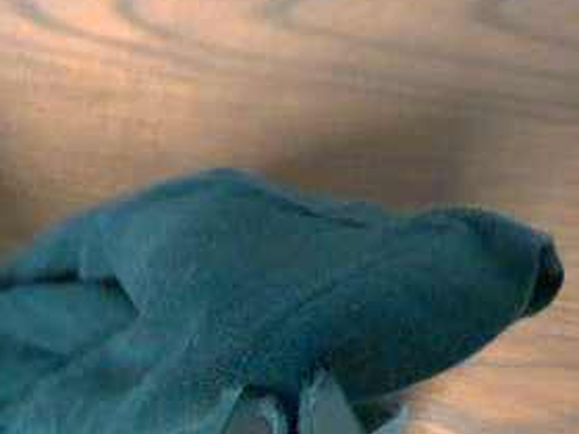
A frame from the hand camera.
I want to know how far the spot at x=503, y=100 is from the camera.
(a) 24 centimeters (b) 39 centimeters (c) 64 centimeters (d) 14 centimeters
(b) 39 centimeters
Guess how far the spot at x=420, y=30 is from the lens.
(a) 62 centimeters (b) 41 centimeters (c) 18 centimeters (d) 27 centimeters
(b) 41 centimeters
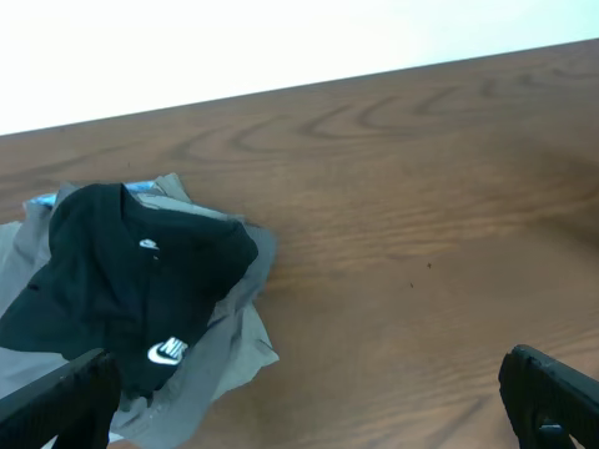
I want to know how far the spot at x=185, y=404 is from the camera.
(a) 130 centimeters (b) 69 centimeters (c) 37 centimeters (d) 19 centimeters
(c) 37 centimeters
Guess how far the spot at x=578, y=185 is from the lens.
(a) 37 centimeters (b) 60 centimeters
(b) 60 centimeters
